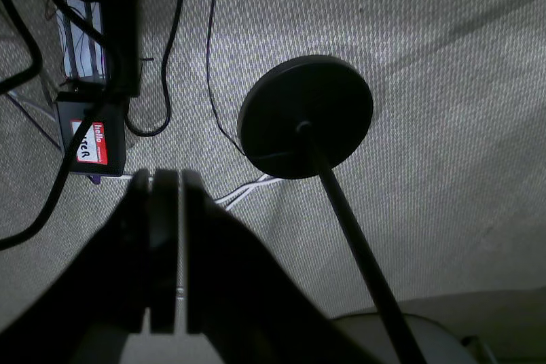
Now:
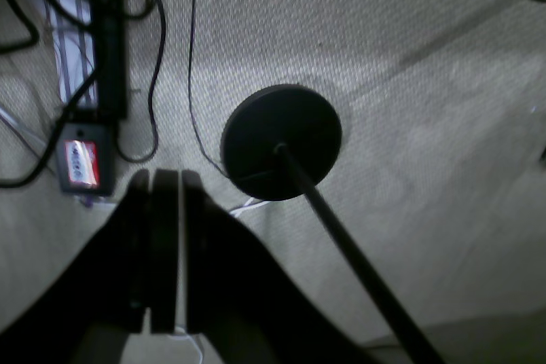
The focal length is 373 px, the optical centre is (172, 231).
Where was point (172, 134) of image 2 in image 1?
[187, 106]
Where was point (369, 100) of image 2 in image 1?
[408, 74]
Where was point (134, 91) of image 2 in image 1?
[145, 60]
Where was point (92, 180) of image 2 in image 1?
[99, 159]
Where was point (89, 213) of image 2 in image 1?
[97, 185]
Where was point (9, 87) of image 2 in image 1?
[8, 54]
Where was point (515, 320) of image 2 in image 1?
[519, 294]
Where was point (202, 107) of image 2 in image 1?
[221, 78]
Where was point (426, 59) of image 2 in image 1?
[478, 31]
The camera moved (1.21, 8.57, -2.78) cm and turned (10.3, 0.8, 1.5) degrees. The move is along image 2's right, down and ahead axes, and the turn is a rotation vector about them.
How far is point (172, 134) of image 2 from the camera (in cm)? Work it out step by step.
In image 1: (187, 106)
Lens distortion: small
Corrected for the turn = (187, 106) rotated by (-10.3, -0.8, -1.5) degrees = (179, 177)
Shift in y = 177 - 134 = 43 px
Pixels from centre = 177 - 231 = -54 px
Depth = (focal length × move down - pixels from centre × move ahead) / shift = (373 × 8.57 - (-54) × (-2.78)) / 43 = (3196.61 - 150.12) / 43 = 3046.49 / 43 = 70.8 cm
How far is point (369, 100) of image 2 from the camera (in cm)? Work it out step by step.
In image 1: (408, 74)
Lens distortion: small
Corrected for the turn = (408, 74) rotated by (-10.3, -0.8, -1.5) degrees = (385, 144)
Shift in y = 144 - 100 = 44 px
Pixels from centre = 144 - 231 = -87 px
Depth = (focal length × move down - pixels from centre × move ahead) / shift = (373 × 8.57 - (-87) × (-2.78)) / 44 = (3196.61 - 241.86) / 44 = 2954.75 / 44 = 67.2 cm
